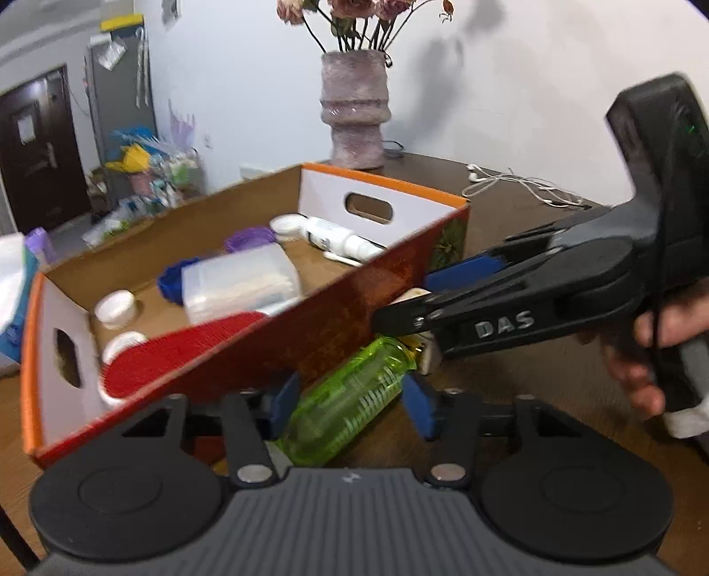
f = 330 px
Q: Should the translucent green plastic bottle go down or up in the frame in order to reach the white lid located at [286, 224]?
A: up
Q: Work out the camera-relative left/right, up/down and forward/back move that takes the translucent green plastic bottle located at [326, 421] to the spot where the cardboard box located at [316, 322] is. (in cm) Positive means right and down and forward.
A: (-0.6, -4.5, 2.0)
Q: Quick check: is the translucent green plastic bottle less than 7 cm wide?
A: yep
